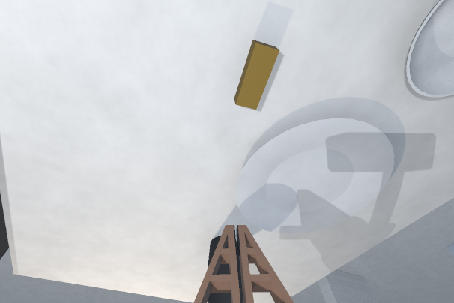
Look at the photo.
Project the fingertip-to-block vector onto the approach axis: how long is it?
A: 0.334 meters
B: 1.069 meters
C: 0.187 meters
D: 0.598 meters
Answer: C: 0.187 meters
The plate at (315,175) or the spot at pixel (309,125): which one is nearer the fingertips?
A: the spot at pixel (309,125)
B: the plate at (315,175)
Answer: A: the spot at pixel (309,125)
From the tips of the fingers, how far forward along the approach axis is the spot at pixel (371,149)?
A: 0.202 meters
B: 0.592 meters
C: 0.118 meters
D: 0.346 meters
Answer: A: 0.202 meters
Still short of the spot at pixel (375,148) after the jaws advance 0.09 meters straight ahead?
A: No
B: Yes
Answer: B: Yes
